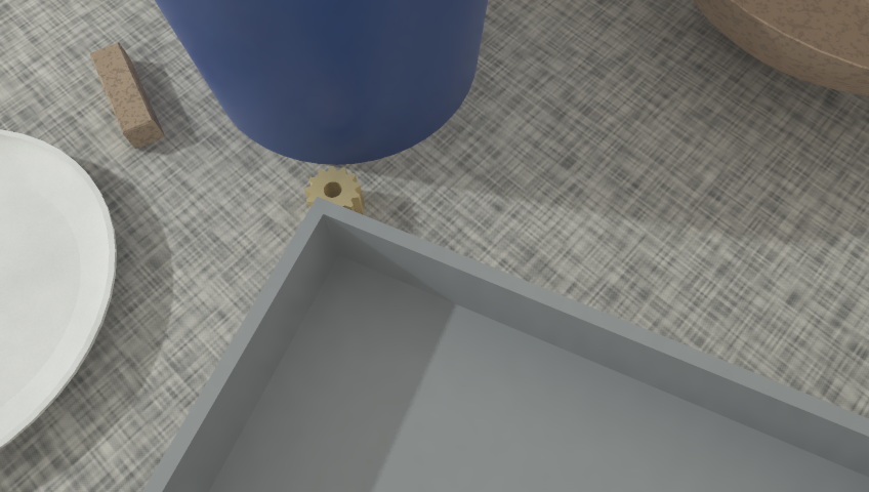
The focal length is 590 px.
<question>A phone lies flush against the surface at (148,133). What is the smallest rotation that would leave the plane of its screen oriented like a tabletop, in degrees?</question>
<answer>90 deg.</answer>
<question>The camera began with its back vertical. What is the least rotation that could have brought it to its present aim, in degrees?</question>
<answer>66 deg.</answer>
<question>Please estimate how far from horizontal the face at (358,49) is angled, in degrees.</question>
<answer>87 deg.</answer>
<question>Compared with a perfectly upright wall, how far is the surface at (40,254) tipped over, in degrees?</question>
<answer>90 deg.</answer>
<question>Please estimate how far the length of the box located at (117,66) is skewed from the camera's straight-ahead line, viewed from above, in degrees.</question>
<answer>29 deg.</answer>
